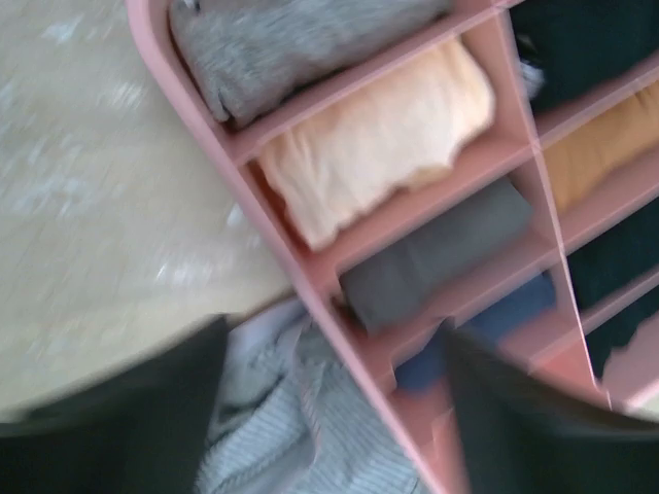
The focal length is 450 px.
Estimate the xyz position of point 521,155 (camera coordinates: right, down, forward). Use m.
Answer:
(0.087, -0.041, 0.195)

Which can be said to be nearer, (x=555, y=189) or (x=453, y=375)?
(x=453, y=375)

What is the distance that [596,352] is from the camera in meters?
0.271

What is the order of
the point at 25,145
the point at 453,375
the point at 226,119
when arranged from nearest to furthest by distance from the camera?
the point at 453,375 < the point at 226,119 < the point at 25,145

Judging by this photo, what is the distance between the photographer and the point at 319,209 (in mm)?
188

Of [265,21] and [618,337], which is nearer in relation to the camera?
[265,21]

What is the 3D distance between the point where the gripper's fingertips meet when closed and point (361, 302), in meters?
0.061

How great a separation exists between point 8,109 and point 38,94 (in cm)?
1.4

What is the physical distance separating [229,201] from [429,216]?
4.21 inches

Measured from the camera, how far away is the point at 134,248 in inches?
9.40

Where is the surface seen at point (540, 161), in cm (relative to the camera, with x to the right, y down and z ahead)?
(9.6, -3.9, 19.6)

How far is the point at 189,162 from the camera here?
22.8 cm

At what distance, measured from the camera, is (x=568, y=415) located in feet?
0.213

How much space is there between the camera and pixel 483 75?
188mm

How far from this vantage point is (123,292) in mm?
247

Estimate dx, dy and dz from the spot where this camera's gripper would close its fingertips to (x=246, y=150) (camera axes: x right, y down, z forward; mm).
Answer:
(-34, -63, 29)

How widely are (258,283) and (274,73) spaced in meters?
0.129

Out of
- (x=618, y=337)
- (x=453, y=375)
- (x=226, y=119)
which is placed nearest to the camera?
(x=453, y=375)

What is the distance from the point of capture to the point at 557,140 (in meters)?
0.208

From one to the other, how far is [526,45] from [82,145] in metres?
0.207

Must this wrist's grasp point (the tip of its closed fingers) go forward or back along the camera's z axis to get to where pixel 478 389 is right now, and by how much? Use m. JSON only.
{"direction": "back", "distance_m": 0.064}

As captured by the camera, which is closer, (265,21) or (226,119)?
(265,21)

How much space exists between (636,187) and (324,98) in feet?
0.569

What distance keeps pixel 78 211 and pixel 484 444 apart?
217 millimetres

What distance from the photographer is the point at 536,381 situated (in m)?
0.088

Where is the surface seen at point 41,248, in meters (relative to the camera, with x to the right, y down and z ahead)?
(-0.143, 0.001, 0.228)

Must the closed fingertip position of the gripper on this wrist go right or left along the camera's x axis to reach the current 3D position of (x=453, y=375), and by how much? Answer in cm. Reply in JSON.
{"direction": "right", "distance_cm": 2.8}
